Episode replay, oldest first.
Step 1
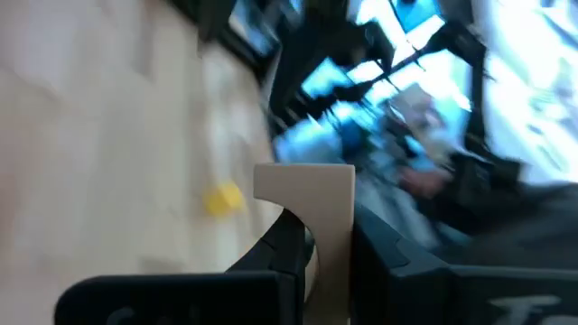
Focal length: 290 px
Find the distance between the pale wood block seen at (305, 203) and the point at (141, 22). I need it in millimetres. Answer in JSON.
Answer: {"value_mm": 457}
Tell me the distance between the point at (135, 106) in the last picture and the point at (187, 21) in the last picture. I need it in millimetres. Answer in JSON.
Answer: {"value_mm": 277}
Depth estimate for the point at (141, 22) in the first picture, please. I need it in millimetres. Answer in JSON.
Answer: {"value_mm": 419}
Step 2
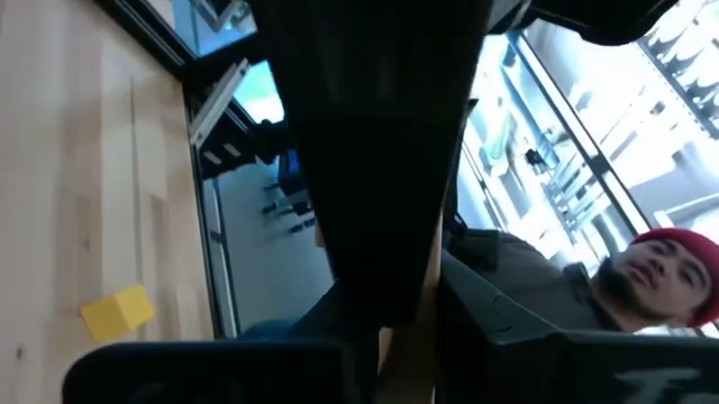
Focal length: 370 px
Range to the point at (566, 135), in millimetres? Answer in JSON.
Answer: {"value_mm": 3853}
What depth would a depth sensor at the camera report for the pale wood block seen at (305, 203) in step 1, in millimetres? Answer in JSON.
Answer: {"value_mm": 85}
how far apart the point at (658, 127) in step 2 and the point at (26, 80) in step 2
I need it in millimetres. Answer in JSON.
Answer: {"value_mm": 4101}
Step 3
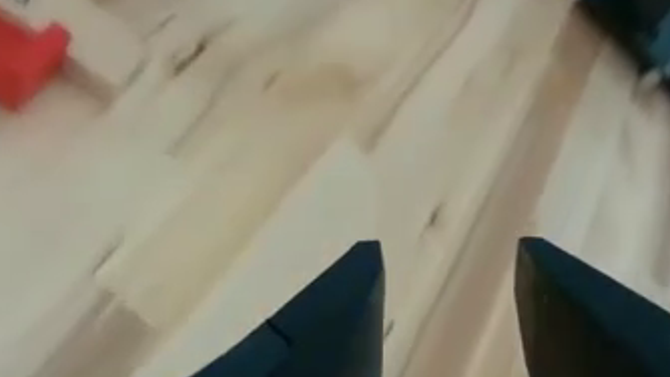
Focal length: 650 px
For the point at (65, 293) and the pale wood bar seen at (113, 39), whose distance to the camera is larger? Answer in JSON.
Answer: {"value": "pale wood bar seen at (113, 39)"}
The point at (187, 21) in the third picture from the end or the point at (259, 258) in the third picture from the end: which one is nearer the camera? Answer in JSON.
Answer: {"value": "point at (259, 258) in the third picture from the end"}
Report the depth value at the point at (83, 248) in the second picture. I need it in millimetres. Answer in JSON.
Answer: {"value_mm": 285}
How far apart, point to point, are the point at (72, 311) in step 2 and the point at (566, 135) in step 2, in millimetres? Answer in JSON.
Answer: {"value_mm": 4389}
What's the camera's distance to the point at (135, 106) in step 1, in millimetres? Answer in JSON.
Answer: {"value_mm": 332}
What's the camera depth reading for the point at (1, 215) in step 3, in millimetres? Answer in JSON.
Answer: {"value_mm": 253}
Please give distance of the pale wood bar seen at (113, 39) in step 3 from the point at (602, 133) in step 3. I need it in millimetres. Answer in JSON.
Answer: {"value_mm": 373}
